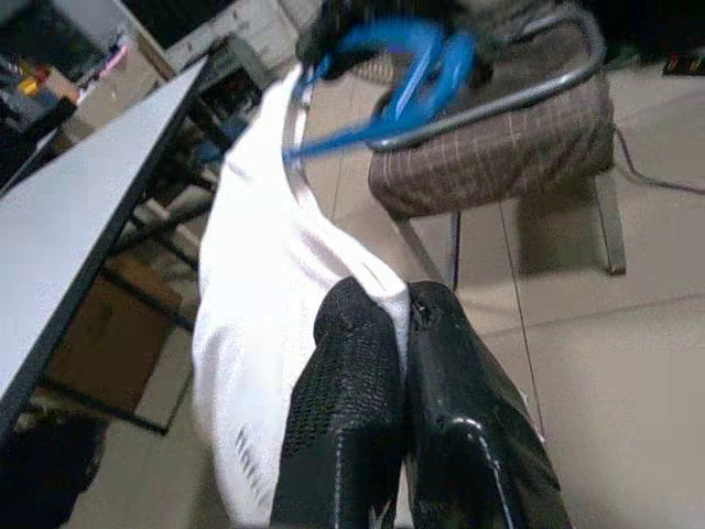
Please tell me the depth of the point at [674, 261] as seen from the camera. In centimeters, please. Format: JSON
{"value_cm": 88.8}

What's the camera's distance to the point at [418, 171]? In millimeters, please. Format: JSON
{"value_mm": 779}

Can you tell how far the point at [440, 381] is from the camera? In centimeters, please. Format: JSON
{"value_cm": 6.1}

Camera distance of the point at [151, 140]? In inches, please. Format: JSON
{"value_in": 26.3}

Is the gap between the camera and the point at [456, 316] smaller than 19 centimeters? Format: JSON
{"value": true}

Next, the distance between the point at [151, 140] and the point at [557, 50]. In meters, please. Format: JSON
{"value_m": 0.708}

